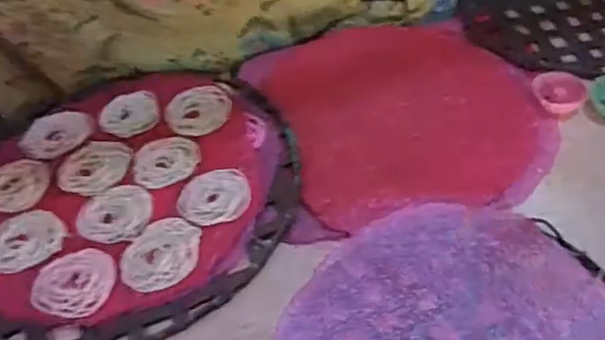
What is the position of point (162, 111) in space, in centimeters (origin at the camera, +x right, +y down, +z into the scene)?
(-17.5, -7.4, 82.3)

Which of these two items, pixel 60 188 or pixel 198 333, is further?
pixel 60 188

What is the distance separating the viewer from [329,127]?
29.45 inches

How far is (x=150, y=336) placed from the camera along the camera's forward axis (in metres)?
0.614

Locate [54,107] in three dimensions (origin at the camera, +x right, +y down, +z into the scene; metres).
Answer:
(-0.335, -0.086, 0.901)

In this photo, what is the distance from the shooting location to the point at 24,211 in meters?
0.741

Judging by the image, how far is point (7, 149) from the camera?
0.812 m

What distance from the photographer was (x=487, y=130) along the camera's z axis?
0.707 metres

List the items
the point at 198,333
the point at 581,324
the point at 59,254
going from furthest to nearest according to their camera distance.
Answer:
the point at 59,254
the point at 198,333
the point at 581,324

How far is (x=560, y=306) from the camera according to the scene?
565 mm

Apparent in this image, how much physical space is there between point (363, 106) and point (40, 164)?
39.0 cm

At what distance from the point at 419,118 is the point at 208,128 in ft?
0.841

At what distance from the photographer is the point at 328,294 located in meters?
0.603

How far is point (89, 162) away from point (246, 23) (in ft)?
1.004

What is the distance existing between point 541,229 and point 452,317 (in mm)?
135

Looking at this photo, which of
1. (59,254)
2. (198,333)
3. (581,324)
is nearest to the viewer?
(581,324)

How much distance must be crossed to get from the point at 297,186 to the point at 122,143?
231 mm

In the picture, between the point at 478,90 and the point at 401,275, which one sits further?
the point at 478,90

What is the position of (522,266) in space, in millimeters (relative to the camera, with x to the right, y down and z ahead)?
(215, 95, 592)

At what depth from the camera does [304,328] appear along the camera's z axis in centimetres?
58.1

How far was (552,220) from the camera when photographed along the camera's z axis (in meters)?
0.643

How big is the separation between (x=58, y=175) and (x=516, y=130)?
1.761 feet
